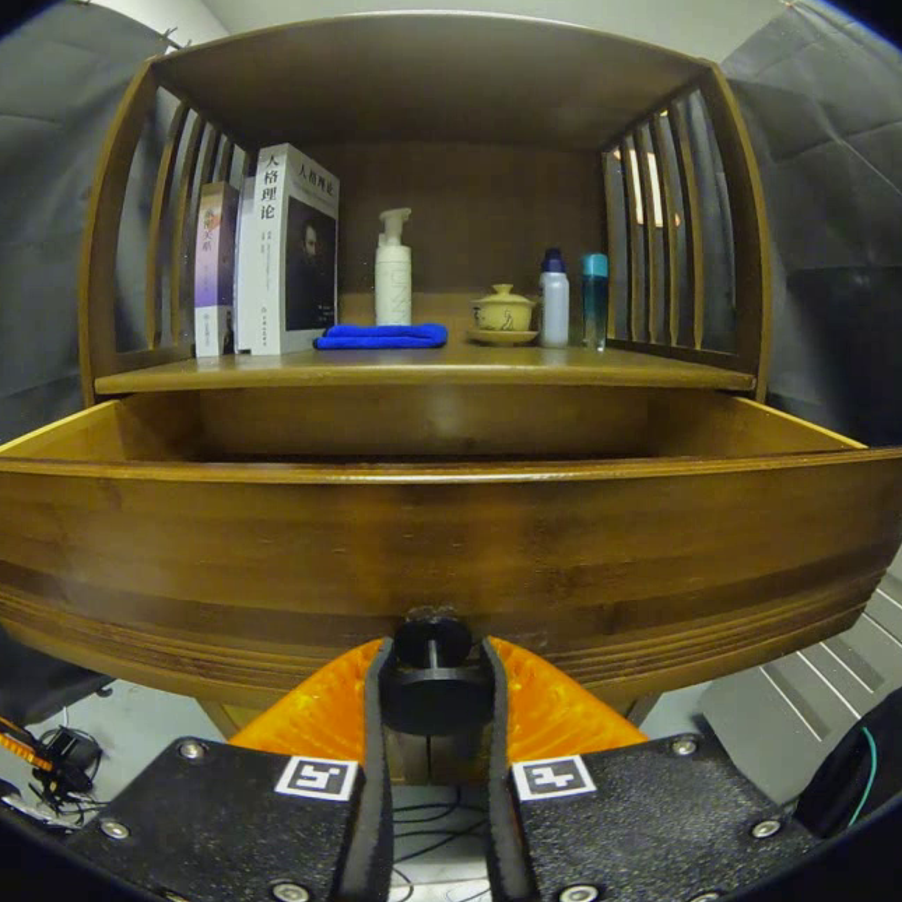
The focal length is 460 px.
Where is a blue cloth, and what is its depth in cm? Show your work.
Position in the image: (402, 336)
Opposite edges: (319, 337), (445, 335)
Apparent size = sqrt((445 - 319)^2 + (337 - 335)^2) = 126 px
True size ≈ 13.9 cm
Distance from the camera = focal length * true size / apparent size = 460 * 13.9 / 126 = 50.7 cm
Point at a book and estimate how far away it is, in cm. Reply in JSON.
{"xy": [284, 238], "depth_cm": 39.6}
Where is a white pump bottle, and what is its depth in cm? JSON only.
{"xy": [389, 255], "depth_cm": 49.1}
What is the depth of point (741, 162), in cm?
23.7
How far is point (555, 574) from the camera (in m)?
0.15
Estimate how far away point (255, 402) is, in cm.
43.3
